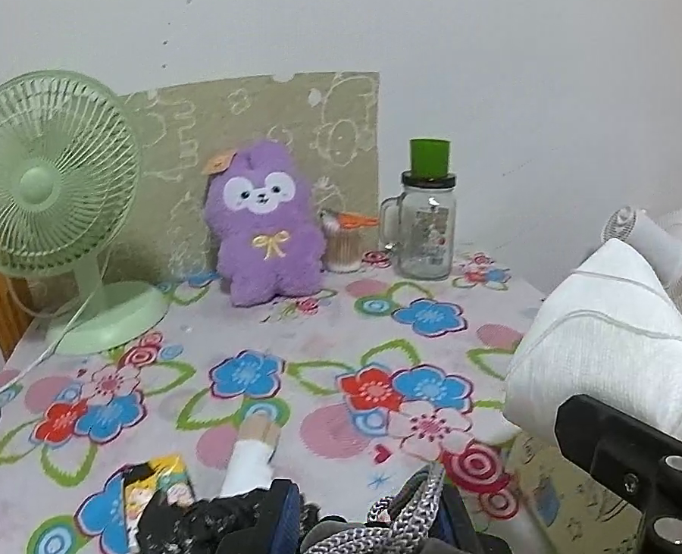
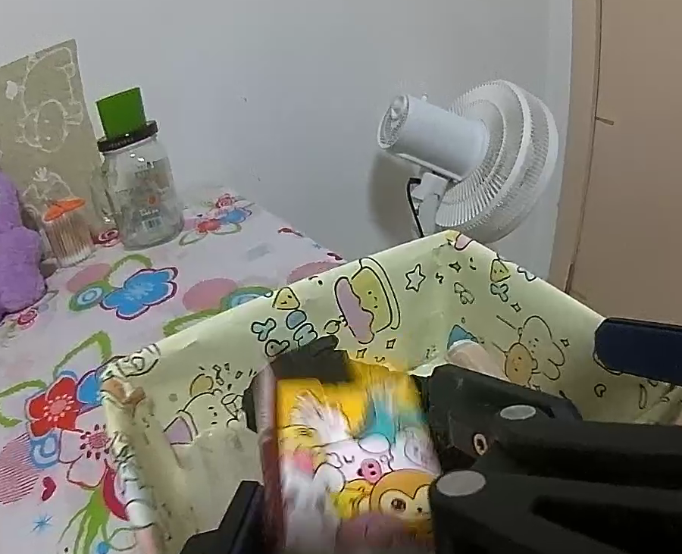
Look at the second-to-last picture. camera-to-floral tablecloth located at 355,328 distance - 20.2 in
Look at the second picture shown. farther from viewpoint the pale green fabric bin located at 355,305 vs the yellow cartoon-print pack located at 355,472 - the pale green fabric bin
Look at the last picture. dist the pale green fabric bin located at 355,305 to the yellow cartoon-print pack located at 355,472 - 5.0 in
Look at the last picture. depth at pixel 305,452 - 4.3 in
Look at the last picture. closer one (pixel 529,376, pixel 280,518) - pixel 280,518
